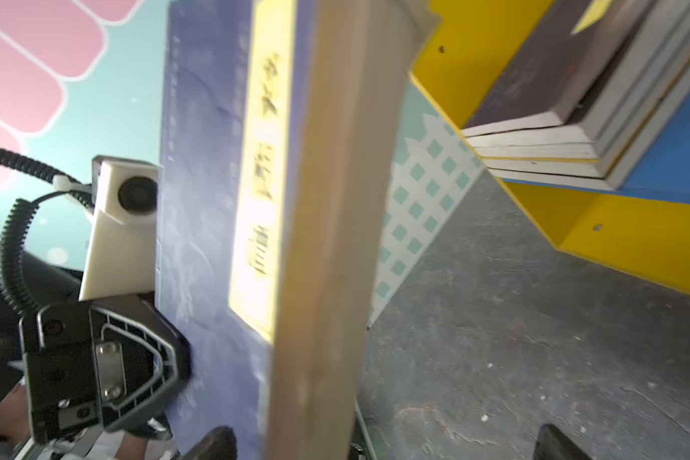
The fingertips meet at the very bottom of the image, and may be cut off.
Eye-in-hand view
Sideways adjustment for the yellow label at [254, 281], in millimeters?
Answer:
Left by 38 mm.
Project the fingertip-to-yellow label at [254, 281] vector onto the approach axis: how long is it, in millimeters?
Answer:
25 mm.
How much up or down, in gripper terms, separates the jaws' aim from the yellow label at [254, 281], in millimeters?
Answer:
Up by 37 mm.
